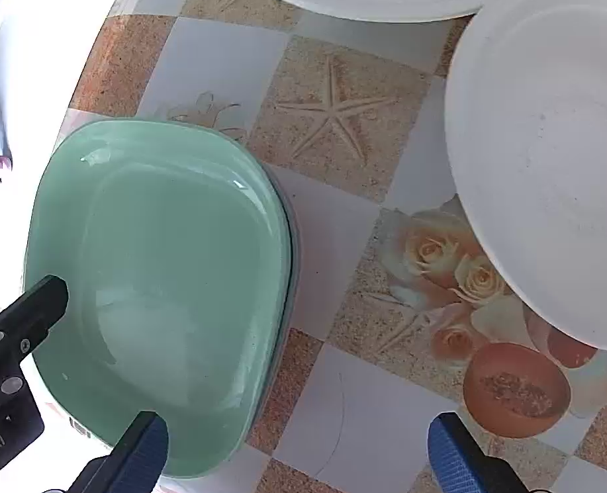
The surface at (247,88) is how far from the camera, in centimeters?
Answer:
16.1
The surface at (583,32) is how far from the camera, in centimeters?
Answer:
12.2
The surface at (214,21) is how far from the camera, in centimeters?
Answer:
16.4
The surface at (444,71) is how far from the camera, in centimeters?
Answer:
14.0
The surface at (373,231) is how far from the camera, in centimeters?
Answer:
15.0
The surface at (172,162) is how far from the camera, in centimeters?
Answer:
17.6
